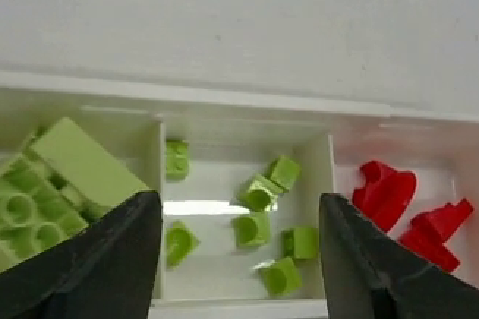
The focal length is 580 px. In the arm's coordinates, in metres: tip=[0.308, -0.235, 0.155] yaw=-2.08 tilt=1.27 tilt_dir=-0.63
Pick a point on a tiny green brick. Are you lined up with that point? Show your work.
Tiny green brick: at (301, 240)
Going straight down, the gripper lands at: (150, 276)
Error right in the picture ≈ 0.072 m
Error up in the picture ≈ 0.019 m
Picture right, in the arm's axes = (cos(yaw), sin(yaw)) = (cos(-2.08), sin(-2.08)) = (-0.487, -0.873)
Picture up, in the arm's axes = (-sin(yaw), cos(yaw)) = (0.873, -0.487)
Move = error right × picture right + error up × picture up = 0.072 × (-0.487, -0.873) + 0.019 × (0.873, -0.487) = (-0.018, -0.072) m
Goal = tip + move = (0.308, -0.235) + (-0.018, -0.072) = (0.290, -0.307) m
Length of the move = √((-0.018)² + (-0.072)²) = 0.074 m
Lined up (within 0.02 m)? 0.074 ≥ 0.02, so no
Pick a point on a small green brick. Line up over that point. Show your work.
Small green brick: at (252, 229)
Going straight down, the gripper lands at: (150, 276)
Error right in the picture ≈ 0.046 m
Error up in the picture ≈ 0.024 m
Picture right, in the arm's axes = (cos(yaw), sin(yaw)) = (cos(-2.08), sin(-2.08)) = (-0.487, -0.873)
Picture up, in the arm's axes = (-sin(yaw), cos(yaw)) = (0.873, -0.487)
Move = error right × picture right + error up × picture up = 0.046 × (-0.487, -0.873) + 0.024 × (0.873, -0.487) = (-0.001, -0.052) m
Goal = tip + move = (0.308, -0.235) + (-0.001, -0.052) = (0.307, -0.287) m
Length of the move = √((-0.001)² + (-0.052)²) = 0.052 m
Lined up before moving (within 0.02 m)? 0.052 ≥ 0.02, so no
